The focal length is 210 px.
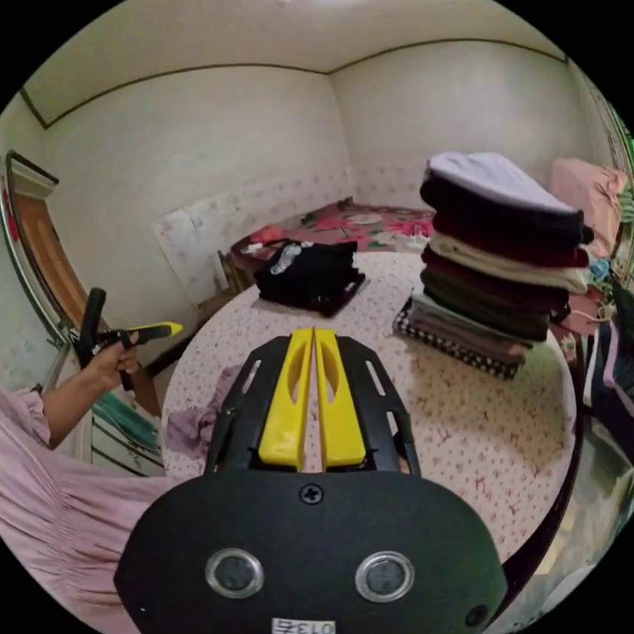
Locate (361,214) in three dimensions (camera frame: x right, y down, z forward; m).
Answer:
(0.499, -1.151, 2.214)

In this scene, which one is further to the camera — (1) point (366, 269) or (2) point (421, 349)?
(1) point (366, 269)

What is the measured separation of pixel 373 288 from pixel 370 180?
2.304m

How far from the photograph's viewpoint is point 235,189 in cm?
176.4

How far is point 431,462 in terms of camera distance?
30.2 cm

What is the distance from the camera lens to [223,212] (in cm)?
177.8

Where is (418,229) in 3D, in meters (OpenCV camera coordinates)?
(0.691, -0.599, 1.291)

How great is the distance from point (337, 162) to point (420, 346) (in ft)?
8.766

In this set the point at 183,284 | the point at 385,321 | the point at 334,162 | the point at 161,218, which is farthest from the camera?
the point at 334,162

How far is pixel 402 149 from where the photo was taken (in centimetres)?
185.6

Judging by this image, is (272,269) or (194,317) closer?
(272,269)

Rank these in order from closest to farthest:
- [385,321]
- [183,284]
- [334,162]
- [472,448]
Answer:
[472,448] → [385,321] → [183,284] → [334,162]

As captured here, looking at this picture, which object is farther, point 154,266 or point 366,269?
point 154,266

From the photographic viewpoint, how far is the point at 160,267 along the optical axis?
1.585 m

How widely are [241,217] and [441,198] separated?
202.1 centimetres

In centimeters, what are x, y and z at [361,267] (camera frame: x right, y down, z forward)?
(20.7, -22.9, 95.4)

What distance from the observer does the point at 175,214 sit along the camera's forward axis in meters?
1.514

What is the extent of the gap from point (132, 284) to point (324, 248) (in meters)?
1.809

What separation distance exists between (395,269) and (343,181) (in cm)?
220.8

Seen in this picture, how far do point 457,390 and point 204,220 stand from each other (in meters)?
2.165

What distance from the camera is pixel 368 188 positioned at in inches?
95.61

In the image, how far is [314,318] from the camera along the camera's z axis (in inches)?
28.23

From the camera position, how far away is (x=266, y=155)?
1.787 meters
